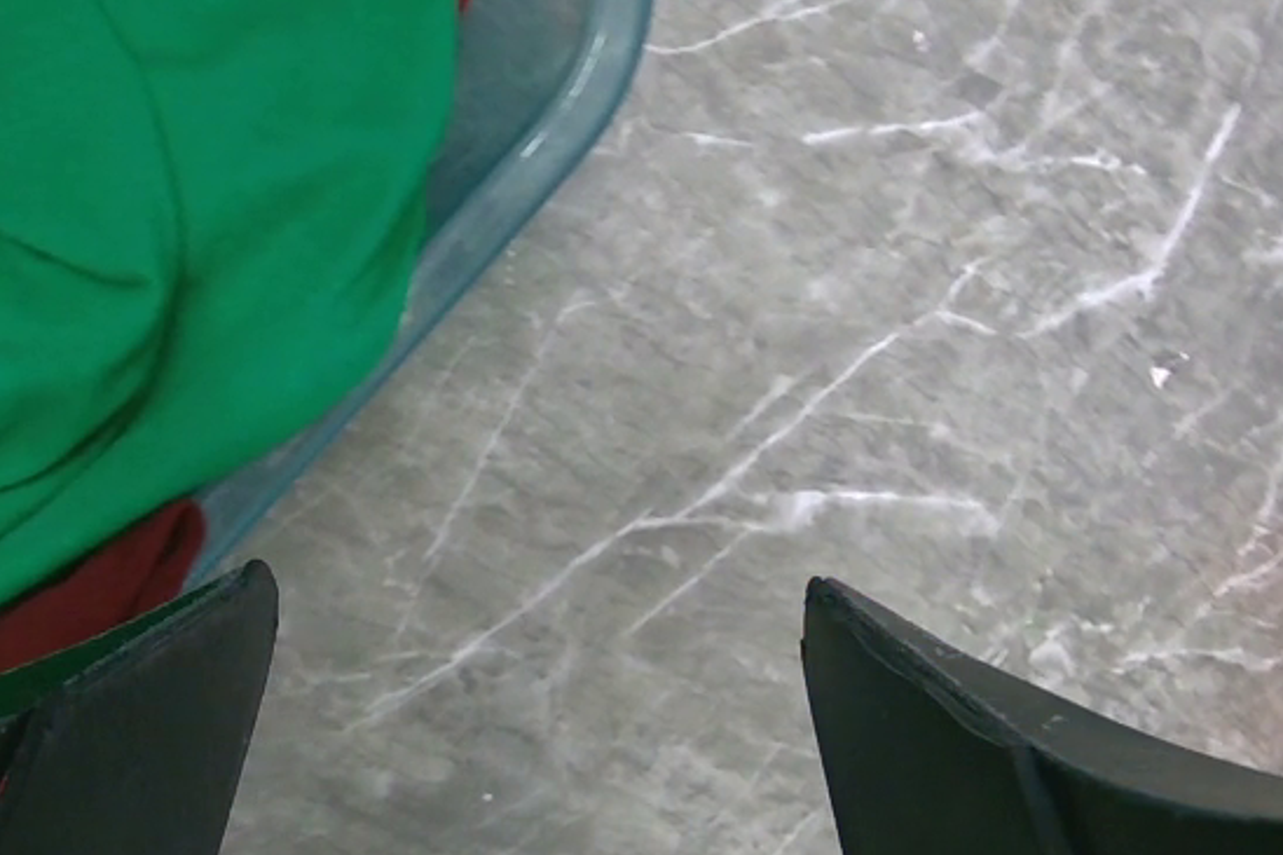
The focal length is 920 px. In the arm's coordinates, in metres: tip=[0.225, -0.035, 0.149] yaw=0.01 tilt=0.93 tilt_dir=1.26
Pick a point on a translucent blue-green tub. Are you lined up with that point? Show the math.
Translucent blue-green tub: at (530, 141)
Spot straight below the gripper: (377, 535)
Offset right in the image ≈ 0.019 m
Offset up in the image ≈ 0.094 m
Image right, in the arm's axes = (cos(yaw), sin(yaw)) = (cos(0.01), sin(0.01)) = (1.000, 0.010)
Image up, in the arm's axes = (-sin(yaw), cos(yaw)) = (-0.010, 1.000)
Move = offset right × image right + offset up × image up = 0.019 × (1.000, 0.010) + 0.094 × (-0.010, 1.000) = (0.018, 0.094) m
Target = tip + move = (0.225, -0.035) + (0.018, 0.094) = (0.243, 0.059) m
Length of the move = √(0.018² + 0.094²) = 0.096 m
Lined up (within 0.02 m)? 0.096 ≥ 0.02, so no
